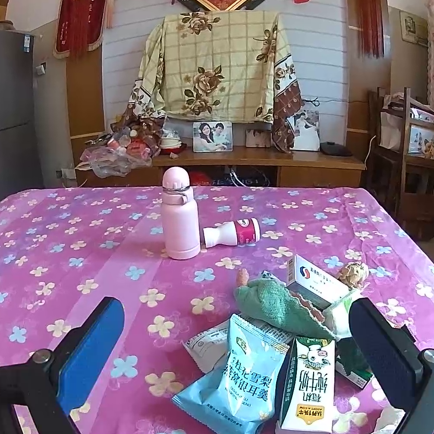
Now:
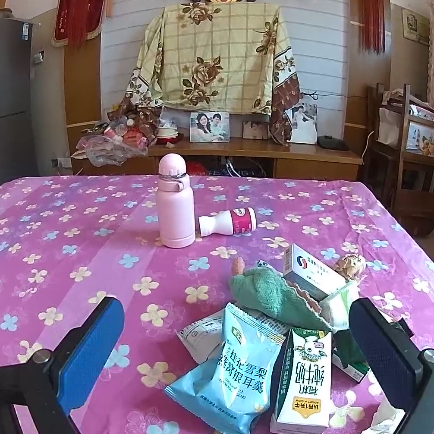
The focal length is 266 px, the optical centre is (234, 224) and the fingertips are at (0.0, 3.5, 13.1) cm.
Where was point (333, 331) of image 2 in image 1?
[336, 340]
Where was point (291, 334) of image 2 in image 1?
[295, 344]
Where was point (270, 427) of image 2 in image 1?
out of view
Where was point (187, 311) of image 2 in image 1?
[193, 321]
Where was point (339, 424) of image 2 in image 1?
[342, 430]
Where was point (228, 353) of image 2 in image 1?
[233, 362]
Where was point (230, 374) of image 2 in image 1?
[235, 383]
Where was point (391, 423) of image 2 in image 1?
[393, 428]
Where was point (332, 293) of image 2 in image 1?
[335, 301]
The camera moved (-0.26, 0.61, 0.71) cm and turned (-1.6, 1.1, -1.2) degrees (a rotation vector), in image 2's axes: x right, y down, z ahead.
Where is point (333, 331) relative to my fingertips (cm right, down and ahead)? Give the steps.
In image 1: (336, 340)
Lens distortion: too large to triangulate
Depth by eye ~ 28.2 cm
Right of the camera ~ 11.8 cm
Down from the camera ~ 12.8 cm
Offset = (right, down, depth) - fingertips = (11.8, 12.8, 28.2) - (0.0, 3.5, 13.1) = (11.8, 9.3, 15.1) cm
Between the fingers? no
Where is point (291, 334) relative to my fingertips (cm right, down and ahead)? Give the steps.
In image 1: (295, 344)
Lens distortion: too large to triangulate
Depth by eye ~ 27.0 cm
Right of the camera ~ 6.3 cm
Down from the camera ~ 12.2 cm
Offset = (right, down, depth) - fingertips = (6.3, 12.2, 27.0) - (0.0, 3.5, 13.1) = (6.3, 8.7, 13.9) cm
Between the fingers? no
